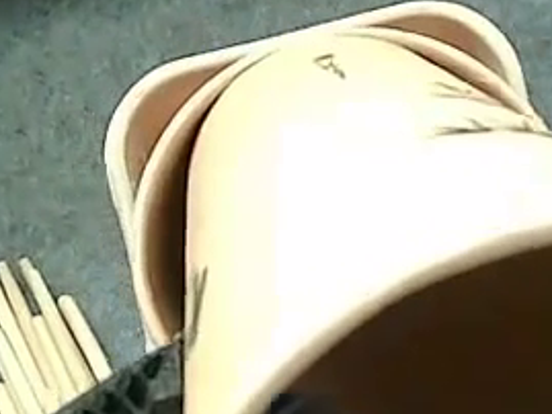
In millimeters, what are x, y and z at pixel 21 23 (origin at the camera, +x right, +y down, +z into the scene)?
(-94, -68, 341)

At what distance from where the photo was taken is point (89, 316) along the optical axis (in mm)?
314

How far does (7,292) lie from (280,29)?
13.5cm

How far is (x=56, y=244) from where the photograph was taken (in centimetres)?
32.1

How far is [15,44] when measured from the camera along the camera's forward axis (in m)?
0.340

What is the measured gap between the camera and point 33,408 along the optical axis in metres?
0.303

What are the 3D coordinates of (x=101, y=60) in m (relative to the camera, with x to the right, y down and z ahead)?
(-0.064, -0.054, 0.338)

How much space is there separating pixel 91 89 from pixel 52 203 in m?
0.045

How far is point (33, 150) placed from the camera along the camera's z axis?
1.080 feet

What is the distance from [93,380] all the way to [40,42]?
126 mm

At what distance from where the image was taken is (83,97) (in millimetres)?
334

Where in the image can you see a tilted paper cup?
(505, 355)

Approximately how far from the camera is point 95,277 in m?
0.318

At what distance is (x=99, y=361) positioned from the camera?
308 millimetres
